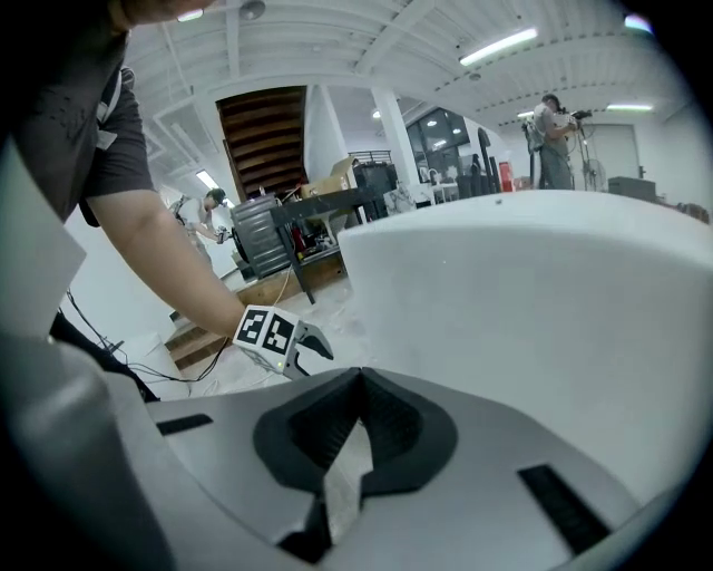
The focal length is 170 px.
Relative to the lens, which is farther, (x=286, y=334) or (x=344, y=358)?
(x=344, y=358)

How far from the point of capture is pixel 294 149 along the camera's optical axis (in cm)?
247.6

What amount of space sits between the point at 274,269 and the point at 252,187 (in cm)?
220.3

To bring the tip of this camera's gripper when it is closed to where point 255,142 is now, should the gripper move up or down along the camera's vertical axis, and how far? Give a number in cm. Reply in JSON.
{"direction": "up", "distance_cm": 239.4}

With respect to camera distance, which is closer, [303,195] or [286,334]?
[286,334]

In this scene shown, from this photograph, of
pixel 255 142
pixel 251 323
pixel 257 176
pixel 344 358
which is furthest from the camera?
pixel 257 176

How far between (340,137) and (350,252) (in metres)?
2.440

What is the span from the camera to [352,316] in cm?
115.1

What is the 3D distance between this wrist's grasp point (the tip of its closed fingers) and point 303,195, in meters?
1.929

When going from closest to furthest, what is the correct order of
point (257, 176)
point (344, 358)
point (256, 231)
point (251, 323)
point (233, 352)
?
point (251, 323)
point (344, 358)
point (233, 352)
point (256, 231)
point (257, 176)

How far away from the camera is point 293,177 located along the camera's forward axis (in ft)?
9.697

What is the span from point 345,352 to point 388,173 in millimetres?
2678

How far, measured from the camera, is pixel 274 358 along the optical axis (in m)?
0.222

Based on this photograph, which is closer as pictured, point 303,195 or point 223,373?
point 223,373

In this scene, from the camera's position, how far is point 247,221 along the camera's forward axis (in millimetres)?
1554

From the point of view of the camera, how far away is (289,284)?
182.2 centimetres

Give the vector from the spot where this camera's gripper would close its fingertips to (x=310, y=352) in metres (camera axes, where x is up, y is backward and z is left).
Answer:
(-0.340, -0.811, 0.279)

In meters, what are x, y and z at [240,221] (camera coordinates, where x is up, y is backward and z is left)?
(0.684, -1.514, 1.277)

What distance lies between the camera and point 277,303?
176.9 cm

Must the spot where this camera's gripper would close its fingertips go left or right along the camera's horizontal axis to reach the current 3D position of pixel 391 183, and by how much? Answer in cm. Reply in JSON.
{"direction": "right", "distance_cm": 52.2}

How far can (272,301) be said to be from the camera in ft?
5.806

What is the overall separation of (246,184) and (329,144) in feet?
5.978

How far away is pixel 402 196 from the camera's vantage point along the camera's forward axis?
1.812 meters

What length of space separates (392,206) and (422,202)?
387 mm

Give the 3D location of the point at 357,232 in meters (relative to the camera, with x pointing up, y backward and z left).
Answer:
(0.092, -0.286, 0.004)

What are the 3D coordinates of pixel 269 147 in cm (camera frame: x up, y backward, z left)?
(230.7, -215.1, 151.7)

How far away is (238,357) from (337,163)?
2496 mm
